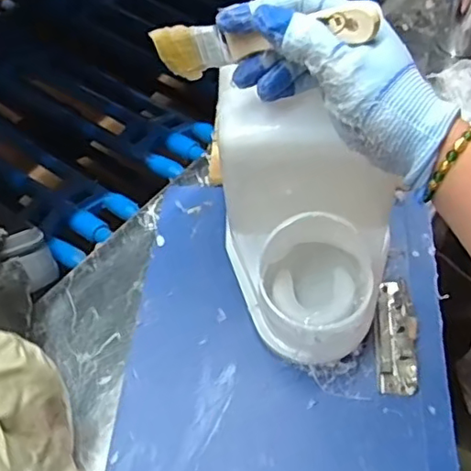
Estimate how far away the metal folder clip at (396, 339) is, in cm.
47.4
